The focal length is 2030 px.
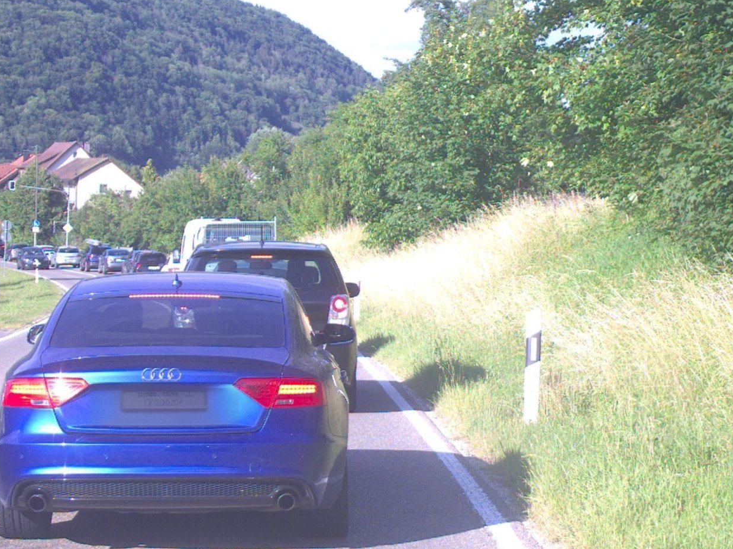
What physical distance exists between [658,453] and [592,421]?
254cm

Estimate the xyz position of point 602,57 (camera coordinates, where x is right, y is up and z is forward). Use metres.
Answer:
(3.93, 3.60, 33.70)

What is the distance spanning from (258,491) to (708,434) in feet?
16.5

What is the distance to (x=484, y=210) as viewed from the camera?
64066 millimetres

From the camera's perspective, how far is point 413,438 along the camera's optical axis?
16650 millimetres

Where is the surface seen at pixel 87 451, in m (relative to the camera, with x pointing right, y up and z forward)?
(-1.32, -0.83, 9.60)

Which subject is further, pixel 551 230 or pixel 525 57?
pixel 551 230

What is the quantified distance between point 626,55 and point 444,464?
1800 cm

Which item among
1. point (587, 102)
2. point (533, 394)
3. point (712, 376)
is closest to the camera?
point (712, 376)

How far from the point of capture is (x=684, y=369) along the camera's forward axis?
56.1 ft

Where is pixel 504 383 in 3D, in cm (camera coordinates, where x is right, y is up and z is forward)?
(138, -108, 2022)

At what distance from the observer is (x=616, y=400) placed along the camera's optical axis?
647 inches

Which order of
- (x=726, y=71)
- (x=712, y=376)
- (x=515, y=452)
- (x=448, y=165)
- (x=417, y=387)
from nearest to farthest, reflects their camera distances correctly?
1. (x=515, y=452)
2. (x=712, y=376)
3. (x=417, y=387)
4. (x=726, y=71)
5. (x=448, y=165)

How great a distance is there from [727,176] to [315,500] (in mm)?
18570

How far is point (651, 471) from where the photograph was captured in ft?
36.1

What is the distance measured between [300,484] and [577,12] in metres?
25.0

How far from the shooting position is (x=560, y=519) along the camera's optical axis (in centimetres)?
1097

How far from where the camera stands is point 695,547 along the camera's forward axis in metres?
9.01

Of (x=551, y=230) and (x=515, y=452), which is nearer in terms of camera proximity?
(x=515, y=452)

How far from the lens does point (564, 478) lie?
1213 centimetres

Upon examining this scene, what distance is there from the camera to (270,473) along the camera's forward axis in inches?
375

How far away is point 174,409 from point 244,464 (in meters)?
0.47

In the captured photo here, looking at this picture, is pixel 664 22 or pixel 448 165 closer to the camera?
pixel 664 22
